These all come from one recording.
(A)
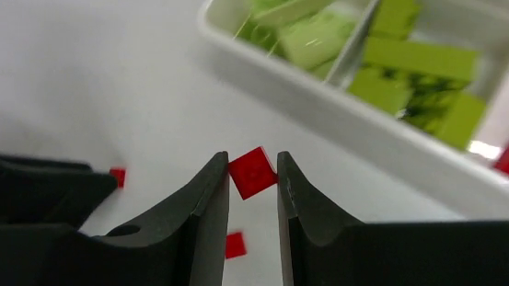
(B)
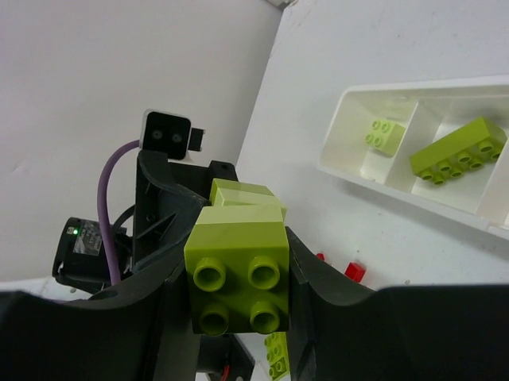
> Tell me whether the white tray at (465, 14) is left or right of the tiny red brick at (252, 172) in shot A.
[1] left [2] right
2
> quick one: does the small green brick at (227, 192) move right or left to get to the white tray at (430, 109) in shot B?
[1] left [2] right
2
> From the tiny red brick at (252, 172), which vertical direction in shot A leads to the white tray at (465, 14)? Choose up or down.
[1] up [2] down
1
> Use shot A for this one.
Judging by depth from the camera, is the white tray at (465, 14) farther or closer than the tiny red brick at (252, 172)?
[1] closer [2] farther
2
